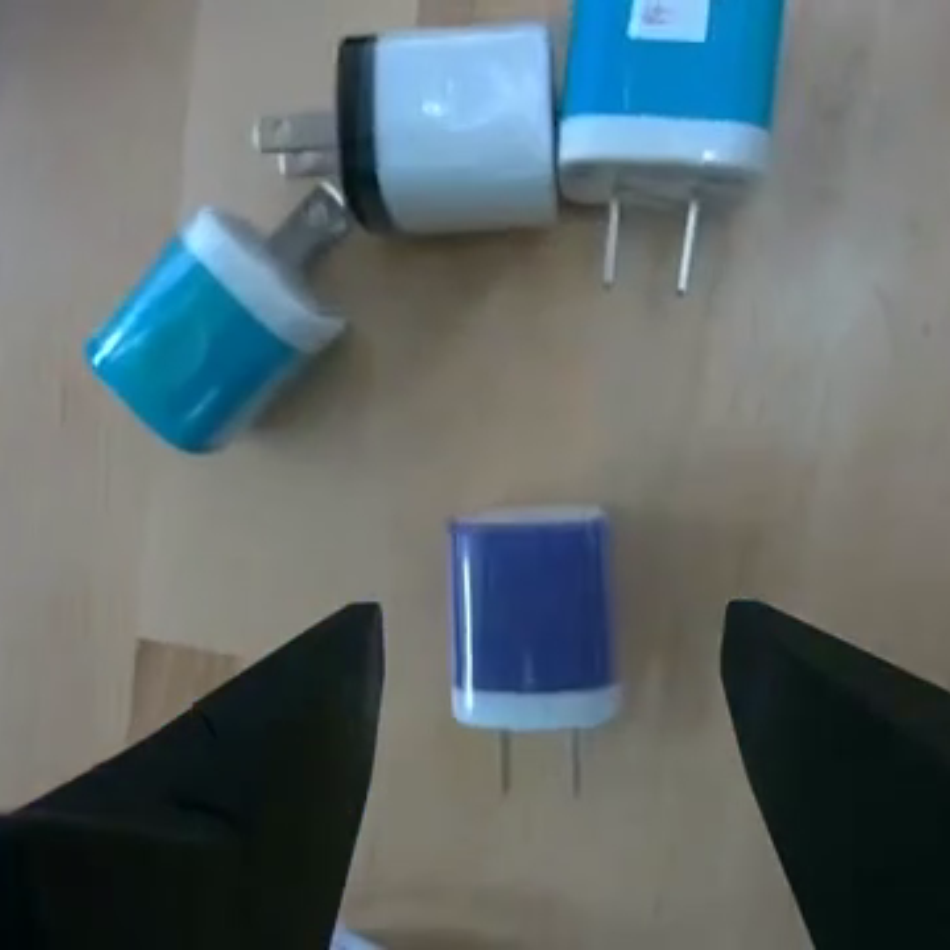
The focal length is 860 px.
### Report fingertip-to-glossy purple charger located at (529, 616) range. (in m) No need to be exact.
0.03 m.

